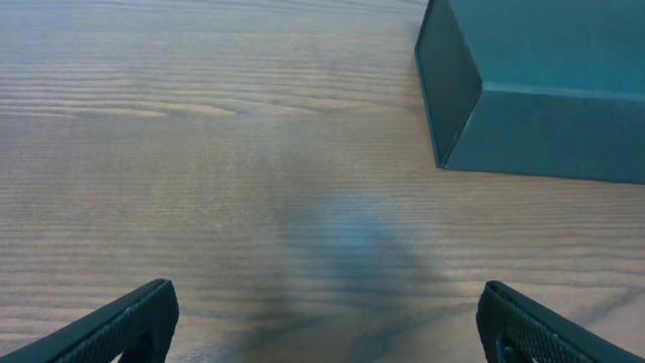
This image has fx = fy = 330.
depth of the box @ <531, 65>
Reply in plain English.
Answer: I'd estimate 8.5 inches.
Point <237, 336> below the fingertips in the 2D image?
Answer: Yes.
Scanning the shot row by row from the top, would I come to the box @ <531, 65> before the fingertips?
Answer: Yes.
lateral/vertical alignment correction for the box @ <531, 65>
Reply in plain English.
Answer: 5.4 inches right and 1.9 inches up should do it.
